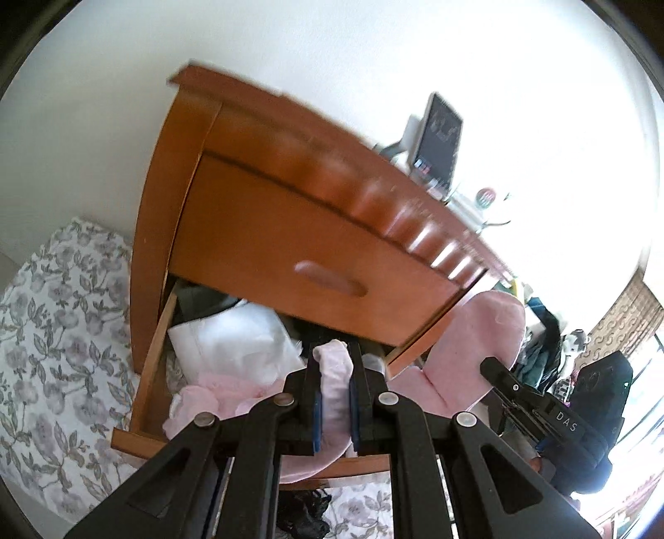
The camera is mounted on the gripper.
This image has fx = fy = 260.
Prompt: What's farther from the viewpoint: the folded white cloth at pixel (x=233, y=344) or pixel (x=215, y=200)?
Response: the folded white cloth at pixel (x=233, y=344)

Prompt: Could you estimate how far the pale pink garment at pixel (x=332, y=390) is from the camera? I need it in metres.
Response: 0.090 metres

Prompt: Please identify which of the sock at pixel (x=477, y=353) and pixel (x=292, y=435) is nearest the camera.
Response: pixel (x=292, y=435)

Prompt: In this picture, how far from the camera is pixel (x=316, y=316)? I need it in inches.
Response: 13.1 inches

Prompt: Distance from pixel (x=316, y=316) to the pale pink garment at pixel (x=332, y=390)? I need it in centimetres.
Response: 24.4 centimetres

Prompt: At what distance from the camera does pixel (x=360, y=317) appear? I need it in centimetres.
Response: 34.9 centimetres

